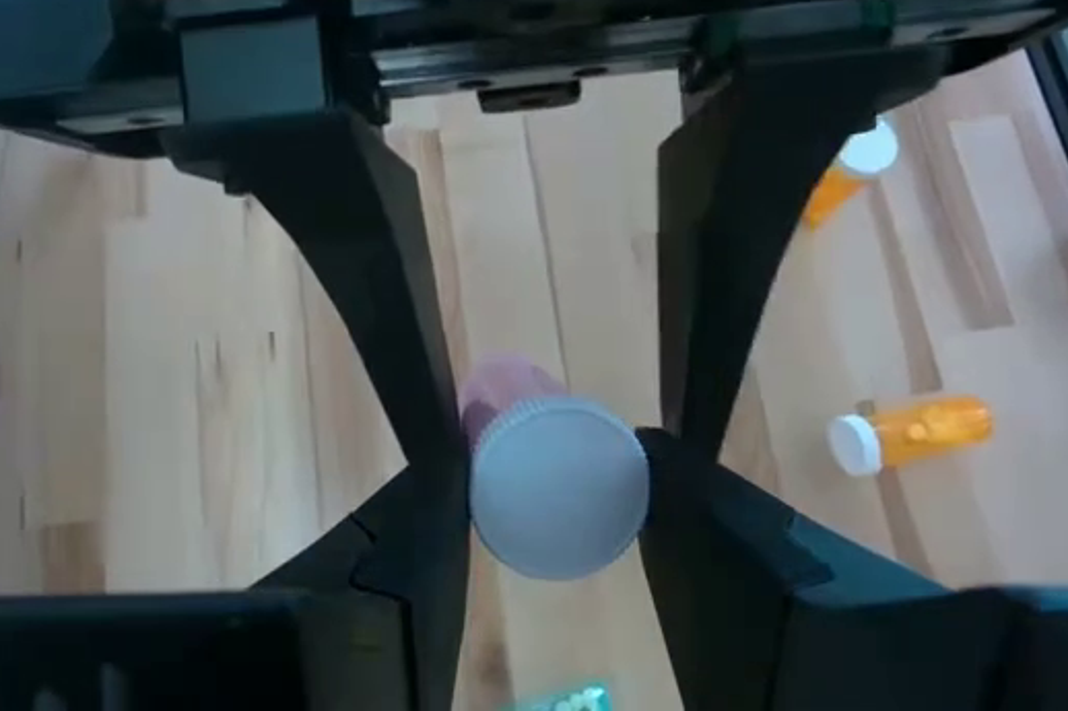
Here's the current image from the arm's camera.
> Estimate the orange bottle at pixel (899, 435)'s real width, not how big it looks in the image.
0.9 inches
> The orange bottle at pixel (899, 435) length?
2.7 inches
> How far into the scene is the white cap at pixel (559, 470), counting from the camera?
3.7 inches
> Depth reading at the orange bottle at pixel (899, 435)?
11.4 inches
